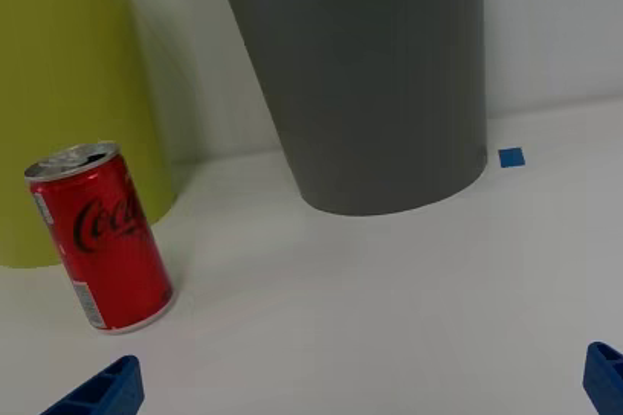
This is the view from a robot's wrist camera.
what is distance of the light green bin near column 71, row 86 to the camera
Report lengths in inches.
16.5 inches
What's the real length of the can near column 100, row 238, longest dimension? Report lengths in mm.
111 millimeters
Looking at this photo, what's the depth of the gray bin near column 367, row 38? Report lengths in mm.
373 millimeters
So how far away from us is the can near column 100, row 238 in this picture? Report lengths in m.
0.328 meters
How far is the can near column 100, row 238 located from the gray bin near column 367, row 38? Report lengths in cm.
19.6 centimeters
